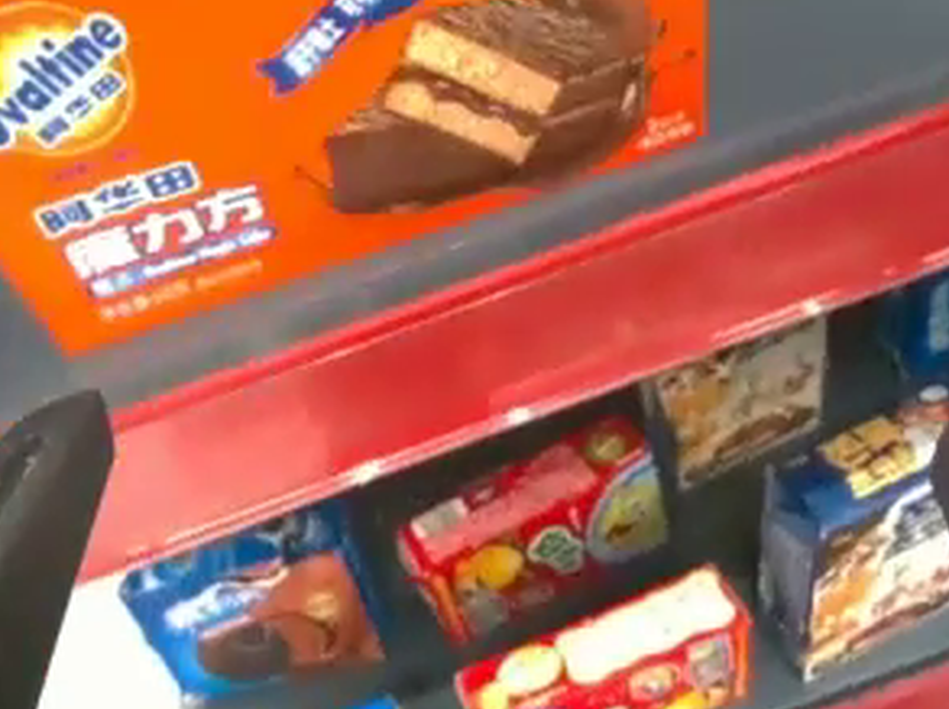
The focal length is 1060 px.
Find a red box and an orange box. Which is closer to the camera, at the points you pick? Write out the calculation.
Red box: at (561, 516), depth ~ 60.7 cm
Orange box: at (212, 95), depth ~ 22.3 cm
Comparison: 22.3 < 60.7
Closer: orange box
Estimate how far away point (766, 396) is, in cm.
64.9
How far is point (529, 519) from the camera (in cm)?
60.1
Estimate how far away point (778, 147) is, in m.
0.264
